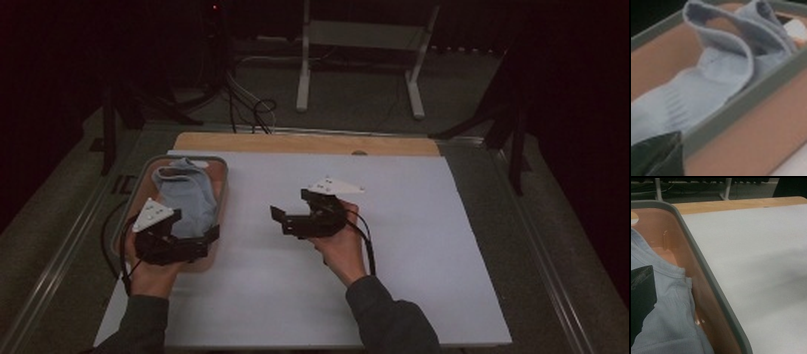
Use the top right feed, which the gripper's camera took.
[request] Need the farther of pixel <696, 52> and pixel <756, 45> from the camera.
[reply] Looks like pixel <696, 52>.
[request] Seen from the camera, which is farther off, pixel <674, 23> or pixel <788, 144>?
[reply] The more distant is pixel <674, 23>.
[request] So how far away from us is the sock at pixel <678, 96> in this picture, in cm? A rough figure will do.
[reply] Approximately 34 cm.
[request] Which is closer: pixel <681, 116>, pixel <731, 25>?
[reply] Pixel <681, 116> is in front.
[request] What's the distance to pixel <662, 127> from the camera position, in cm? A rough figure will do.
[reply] About 32 cm.
